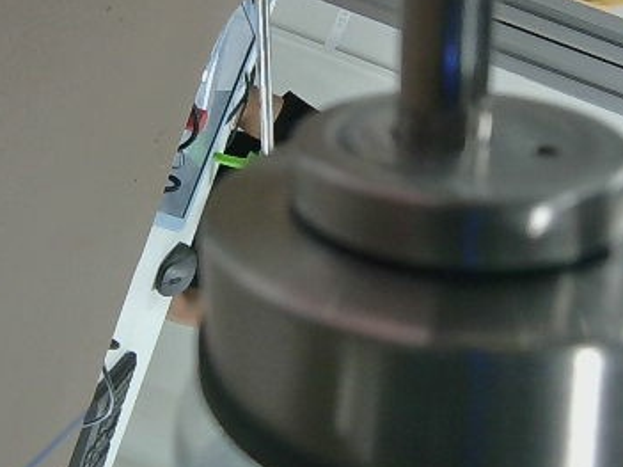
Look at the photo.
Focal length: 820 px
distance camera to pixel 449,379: 16 centimeters
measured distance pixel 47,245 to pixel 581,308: 34 centimeters
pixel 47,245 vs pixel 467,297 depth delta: 28 centimeters
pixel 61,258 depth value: 48 centimeters
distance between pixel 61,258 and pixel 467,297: 36 centimeters
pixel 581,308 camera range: 17 centimeters
